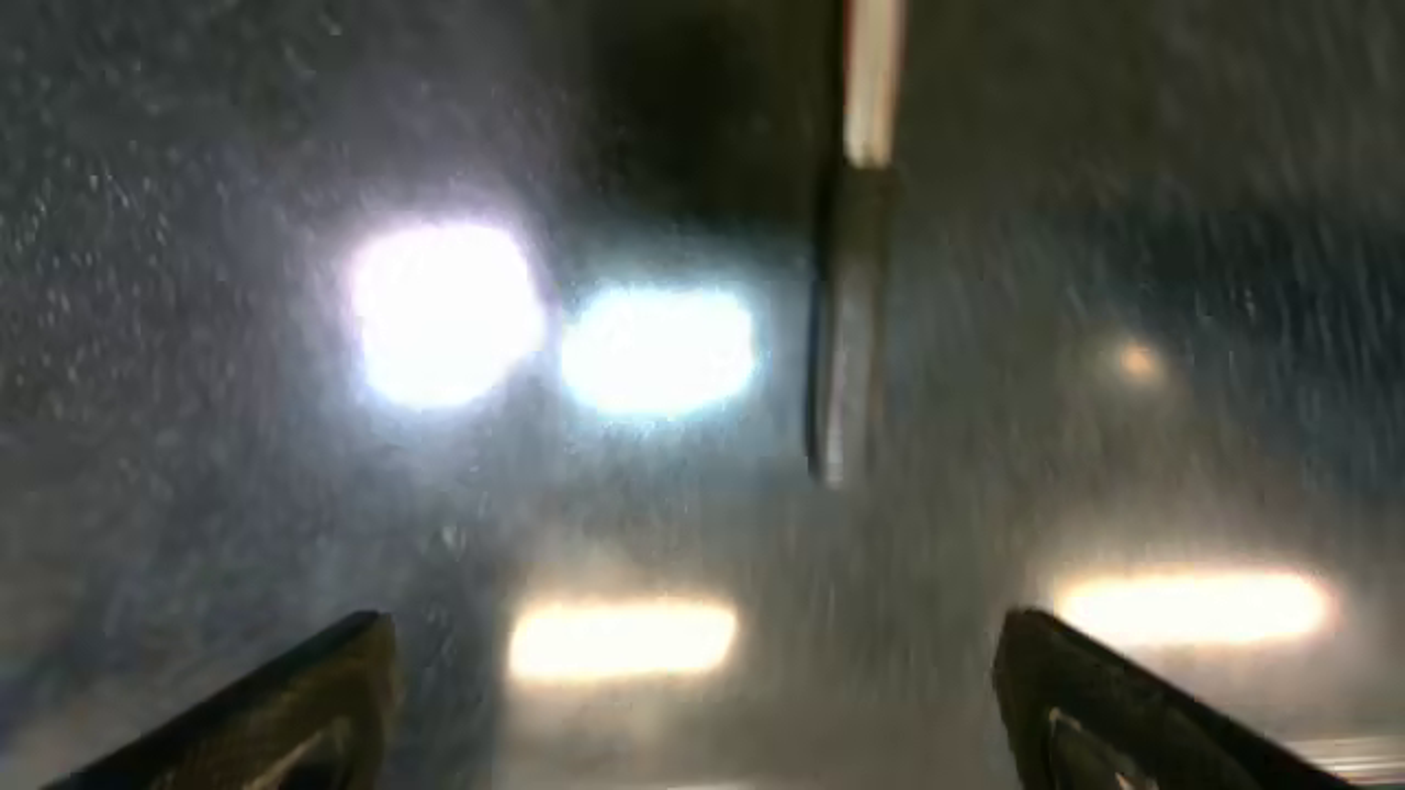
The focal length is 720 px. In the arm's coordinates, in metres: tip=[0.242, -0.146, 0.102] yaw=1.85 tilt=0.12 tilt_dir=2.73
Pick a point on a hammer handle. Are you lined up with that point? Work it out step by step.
Hammer handle: pixel (846, 330)
Going straight down, the gripper lands at: (676, 370)
Offset right in the picture ≈ 0.044 m
Offset up in the picture ≈ 0.011 m
Picture right, in the arm's axes = (cos(yaw), sin(yaw)) = (cos(1.85), sin(1.85)) = (-0.276, 0.961)
Picture up, in the arm's axes = (-sin(yaw), cos(yaw)) = (-0.961, -0.276)
Move = offset right × picture right + offset up × picture up = 0.044 × (-0.276, 0.961) + 0.011 × (-0.961, -0.276) = (-0.023, 0.039) m
Goal = tip + move = (0.242, -0.146) + (-0.023, 0.039) = (0.219, -0.107) m
Length of the move = √((-0.023)² + 0.039²) = 0.045 m
Lined up (within 0.02 m)? 0.045 ≥ 0.02, so no
